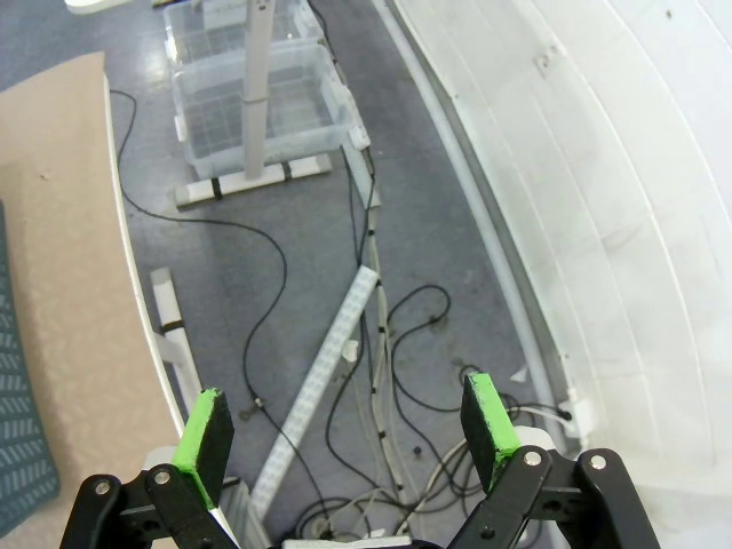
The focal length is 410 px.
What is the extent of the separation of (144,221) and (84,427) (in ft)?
3.365

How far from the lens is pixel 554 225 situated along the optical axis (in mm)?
1162

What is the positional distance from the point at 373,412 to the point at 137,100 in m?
1.314

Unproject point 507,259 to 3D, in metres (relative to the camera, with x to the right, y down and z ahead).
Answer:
(0.484, -0.093, 1.372)

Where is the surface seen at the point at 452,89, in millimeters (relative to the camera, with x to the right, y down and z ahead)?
(318, -726, 1397)

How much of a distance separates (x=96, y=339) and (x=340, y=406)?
3.082 feet

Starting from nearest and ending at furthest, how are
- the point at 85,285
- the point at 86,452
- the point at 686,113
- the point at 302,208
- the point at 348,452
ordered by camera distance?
the point at 86,452
the point at 85,285
the point at 686,113
the point at 348,452
the point at 302,208

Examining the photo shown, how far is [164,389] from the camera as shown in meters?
0.283

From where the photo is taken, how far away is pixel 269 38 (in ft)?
2.154

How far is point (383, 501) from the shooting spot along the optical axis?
112.5 centimetres

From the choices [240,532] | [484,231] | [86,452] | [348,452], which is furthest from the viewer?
[484,231]

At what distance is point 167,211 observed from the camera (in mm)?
1151

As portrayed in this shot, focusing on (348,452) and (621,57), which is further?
(348,452)

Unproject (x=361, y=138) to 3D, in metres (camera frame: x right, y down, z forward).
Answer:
(-0.015, -0.485, 1.312)

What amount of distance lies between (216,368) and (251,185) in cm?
55.0

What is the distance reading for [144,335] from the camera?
0.943ft

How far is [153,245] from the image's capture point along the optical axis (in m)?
1.120

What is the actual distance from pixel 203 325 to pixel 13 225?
0.868 metres

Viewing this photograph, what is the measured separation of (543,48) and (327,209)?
812 mm

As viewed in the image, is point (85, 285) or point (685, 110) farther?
point (685, 110)

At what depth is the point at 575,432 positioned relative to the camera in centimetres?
121.6

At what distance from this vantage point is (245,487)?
101.4 centimetres
